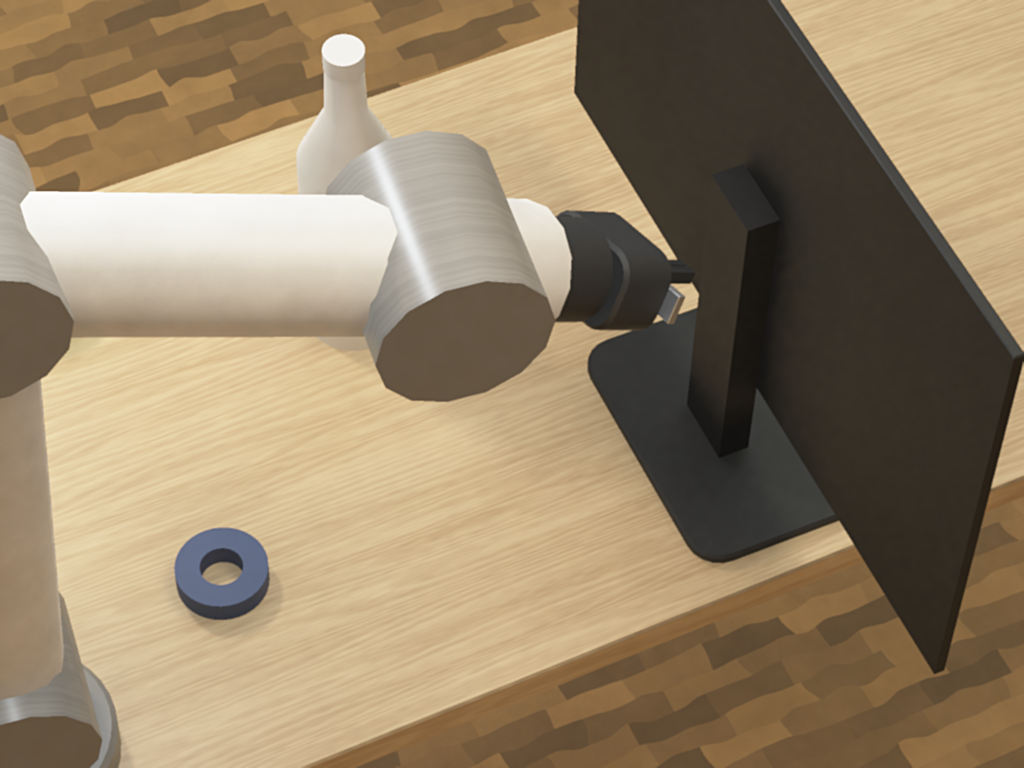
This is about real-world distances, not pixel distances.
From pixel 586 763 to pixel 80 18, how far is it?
3.757ft

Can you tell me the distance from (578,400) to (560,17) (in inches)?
50.83

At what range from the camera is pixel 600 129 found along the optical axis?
2.338 meters

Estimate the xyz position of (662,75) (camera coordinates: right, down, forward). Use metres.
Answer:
(0.110, -0.225, 2.166)

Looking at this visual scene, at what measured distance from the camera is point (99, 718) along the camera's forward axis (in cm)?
207.7

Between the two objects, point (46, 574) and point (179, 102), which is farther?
point (179, 102)

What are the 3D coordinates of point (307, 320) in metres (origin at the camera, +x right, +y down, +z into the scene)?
(-0.117, -0.036, 1.697)

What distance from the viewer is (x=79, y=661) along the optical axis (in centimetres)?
203.0

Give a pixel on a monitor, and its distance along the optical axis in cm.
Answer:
[794, 309], 207.3 cm

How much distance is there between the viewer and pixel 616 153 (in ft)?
7.615

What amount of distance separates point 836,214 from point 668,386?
1.222ft

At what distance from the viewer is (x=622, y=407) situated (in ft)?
7.465

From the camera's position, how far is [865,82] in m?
2.492

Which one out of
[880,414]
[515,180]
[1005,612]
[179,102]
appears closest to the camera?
[880,414]

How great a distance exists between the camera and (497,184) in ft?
5.737

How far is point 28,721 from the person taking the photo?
1.954 m

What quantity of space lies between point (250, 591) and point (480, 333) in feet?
1.687

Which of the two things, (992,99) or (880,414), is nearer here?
(880,414)
